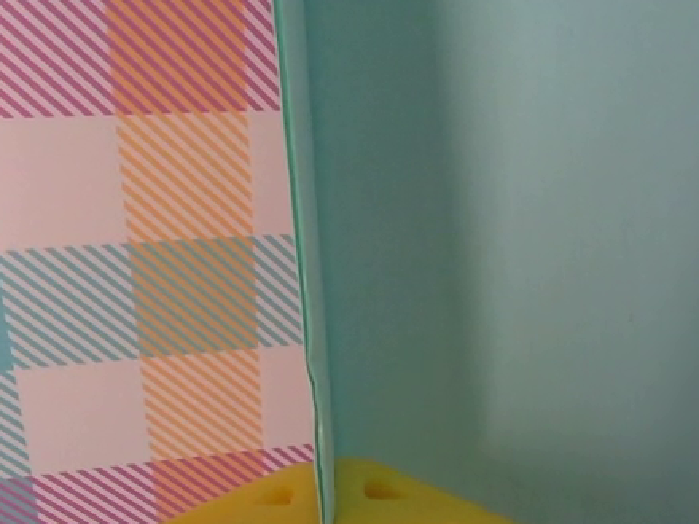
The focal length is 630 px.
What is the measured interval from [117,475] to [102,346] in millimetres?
106

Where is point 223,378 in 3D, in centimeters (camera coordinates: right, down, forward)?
(-9.5, 8.8, 47.0)

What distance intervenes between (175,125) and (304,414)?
242 millimetres

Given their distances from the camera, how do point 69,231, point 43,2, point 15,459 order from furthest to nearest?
point 15,459
point 69,231
point 43,2

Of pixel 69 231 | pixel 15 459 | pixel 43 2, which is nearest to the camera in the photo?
pixel 43 2

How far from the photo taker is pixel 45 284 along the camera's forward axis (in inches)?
16.53

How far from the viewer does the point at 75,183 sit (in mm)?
409

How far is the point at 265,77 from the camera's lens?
1.380 feet

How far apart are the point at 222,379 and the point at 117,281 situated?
108 mm

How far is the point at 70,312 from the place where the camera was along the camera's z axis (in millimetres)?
429

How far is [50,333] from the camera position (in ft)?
1.409

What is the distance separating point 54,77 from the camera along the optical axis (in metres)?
0.389

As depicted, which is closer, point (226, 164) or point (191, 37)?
point (191, 37)

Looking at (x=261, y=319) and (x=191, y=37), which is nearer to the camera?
(x=191, y=37)

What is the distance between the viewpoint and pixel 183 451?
18.82 inches

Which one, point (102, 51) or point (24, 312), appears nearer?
point (102, 51)

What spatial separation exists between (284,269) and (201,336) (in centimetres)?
7.8

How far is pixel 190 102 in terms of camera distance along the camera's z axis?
413 mm

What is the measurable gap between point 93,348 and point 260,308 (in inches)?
4.82

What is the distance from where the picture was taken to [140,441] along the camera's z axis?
0.467 m

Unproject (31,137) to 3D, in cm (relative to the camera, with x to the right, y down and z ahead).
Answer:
(-20.6, -8.0, 39.4)

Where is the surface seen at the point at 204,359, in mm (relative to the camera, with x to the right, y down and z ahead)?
(-108, 72, 463)

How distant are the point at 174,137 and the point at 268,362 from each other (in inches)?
7.07
